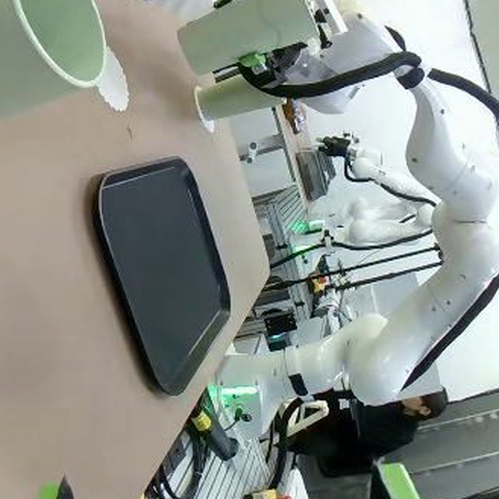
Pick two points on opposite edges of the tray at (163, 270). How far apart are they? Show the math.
Actual size ≈ 26.7 cm
Opposite edges: (133, 167), (196, 371)
Size in pixels = √((196 - 133)² + (371 - 167)²) = 214 px
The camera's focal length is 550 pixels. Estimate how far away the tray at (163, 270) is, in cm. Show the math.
Distance from the camera = focal length · actual size / size in pixels = 550 · 26.7 / 214 = 68.6 cm
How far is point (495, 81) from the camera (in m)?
3.55
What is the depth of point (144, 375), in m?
0.58
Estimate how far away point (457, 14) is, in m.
3.20
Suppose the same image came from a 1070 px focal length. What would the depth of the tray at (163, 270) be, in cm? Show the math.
Distance from the camera = focal length · actual size / size in pixels = 1070 · 26.7 / 214 = 133.5 cm
